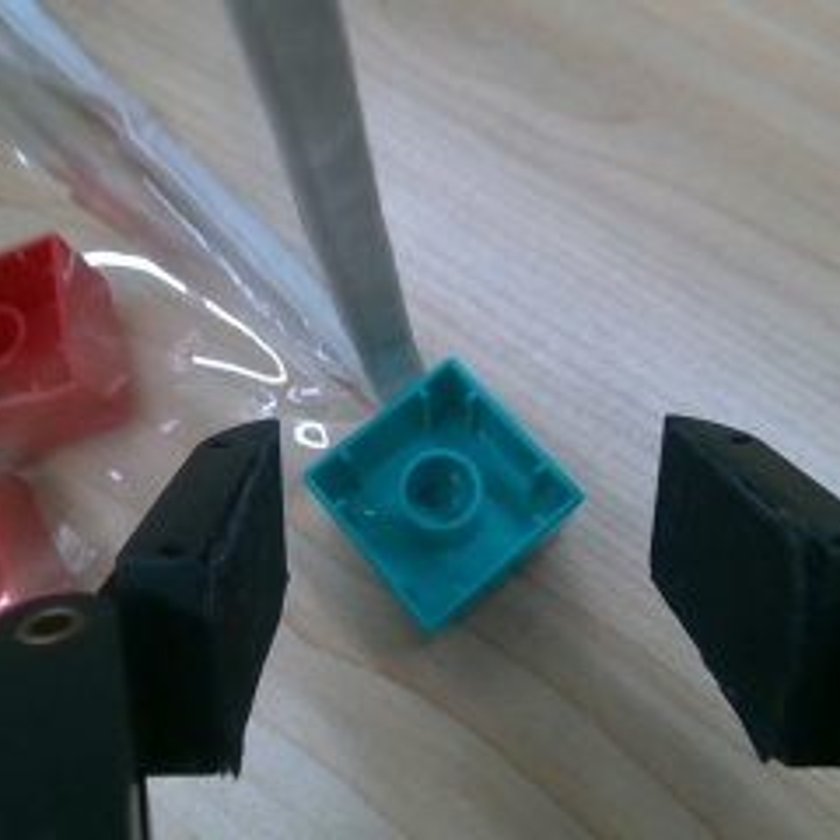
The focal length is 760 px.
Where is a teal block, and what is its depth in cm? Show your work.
Pixel: (439, 484)
Opposite edges: (367, 555), (519, 431)
Span in the image = sqrt((519 - 367)^2 + (555 - 431)^2) = 196 px
Real span: about 3.1 cm
Depth = focal length * real span / span in the image = 760 * 3.1 / 196 = 12.0 cm
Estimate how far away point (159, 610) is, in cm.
6.8
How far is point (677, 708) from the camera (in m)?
0.125
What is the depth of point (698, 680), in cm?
12.6
